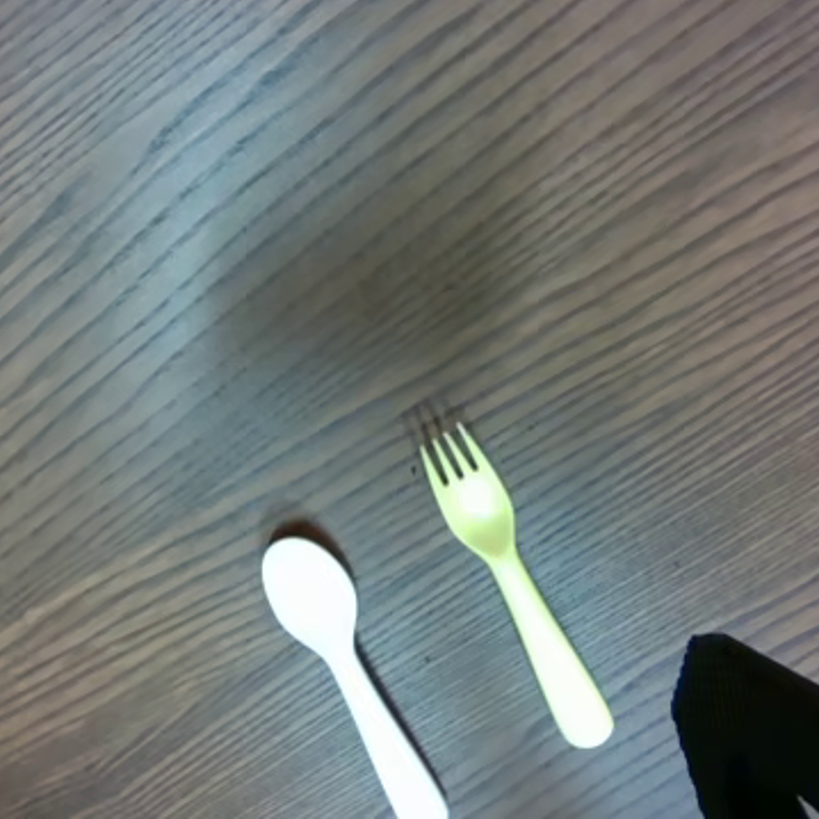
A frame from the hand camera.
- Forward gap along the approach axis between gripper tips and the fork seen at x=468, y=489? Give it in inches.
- 6.7 in
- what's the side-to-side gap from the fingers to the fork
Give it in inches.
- Right: 2.3 in
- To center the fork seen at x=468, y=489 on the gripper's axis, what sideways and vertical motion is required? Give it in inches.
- Right: 2.3 in, then down: 2.9 in
